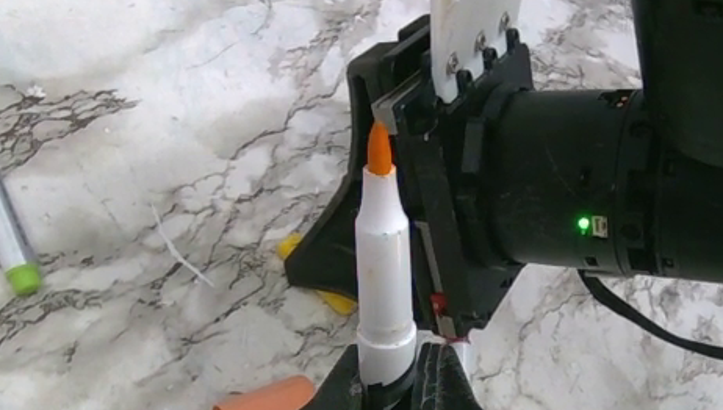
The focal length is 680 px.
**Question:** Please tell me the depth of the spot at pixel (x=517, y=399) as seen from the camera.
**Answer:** Roughly 13.0 in

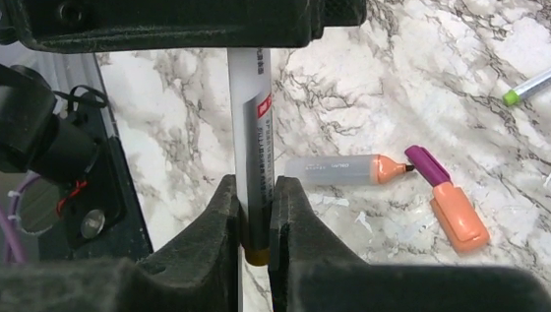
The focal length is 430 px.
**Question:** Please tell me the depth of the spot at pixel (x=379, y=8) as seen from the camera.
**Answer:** Roughly 15.7 in

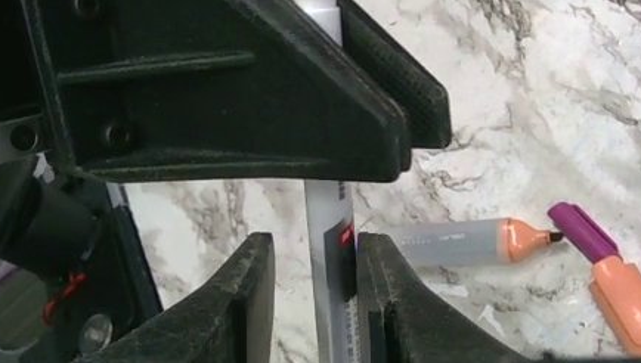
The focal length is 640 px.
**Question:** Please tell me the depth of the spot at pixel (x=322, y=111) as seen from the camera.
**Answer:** Roughly 4.8 in

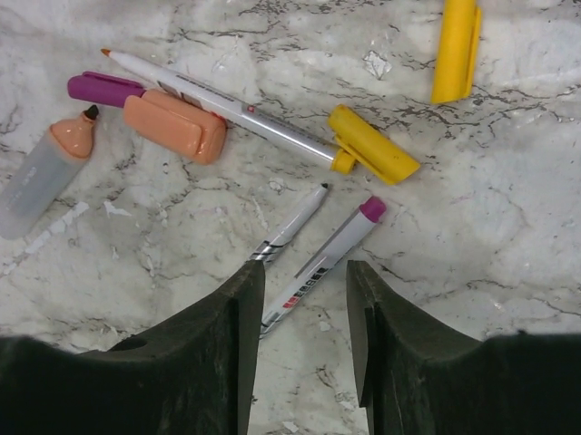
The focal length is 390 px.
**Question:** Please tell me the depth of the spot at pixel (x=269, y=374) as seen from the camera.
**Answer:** Roughly 8.4 in

